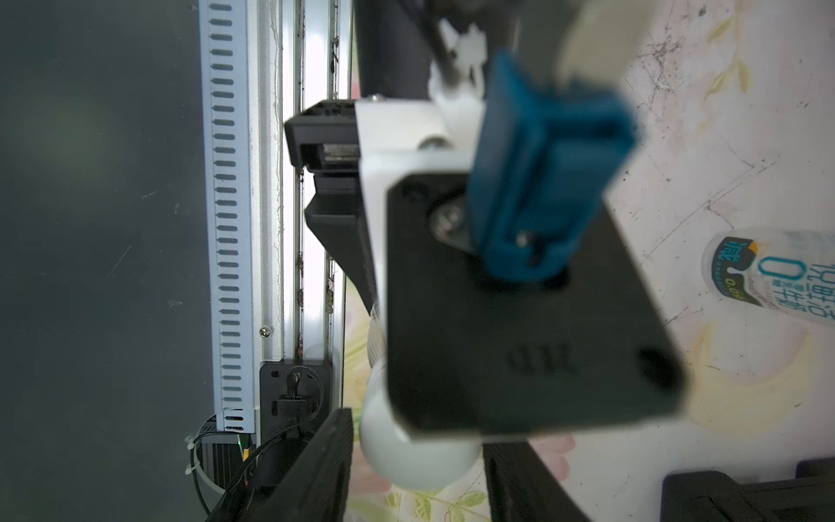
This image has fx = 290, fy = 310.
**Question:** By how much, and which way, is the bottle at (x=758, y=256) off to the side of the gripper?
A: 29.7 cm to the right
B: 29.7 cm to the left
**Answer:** A

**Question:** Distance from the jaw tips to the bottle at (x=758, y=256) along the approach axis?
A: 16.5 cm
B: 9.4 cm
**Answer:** A

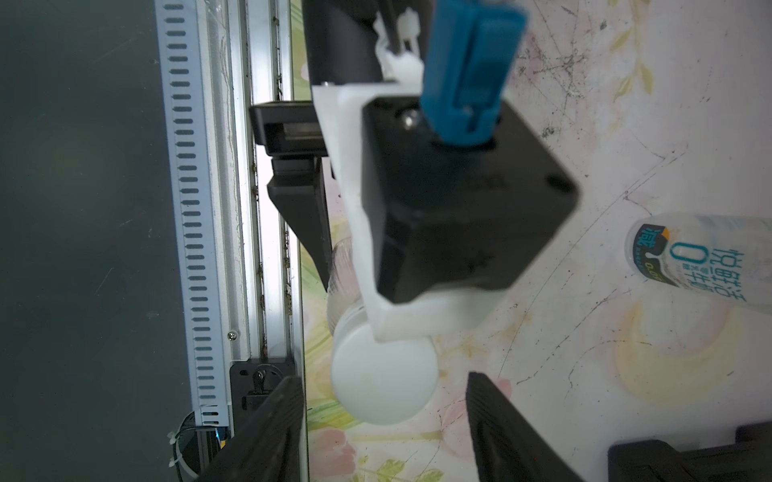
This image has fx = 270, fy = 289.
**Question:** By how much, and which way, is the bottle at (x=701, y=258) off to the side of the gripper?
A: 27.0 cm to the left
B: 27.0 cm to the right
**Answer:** B

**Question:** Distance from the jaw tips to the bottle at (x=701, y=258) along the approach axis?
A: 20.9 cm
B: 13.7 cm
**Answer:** B

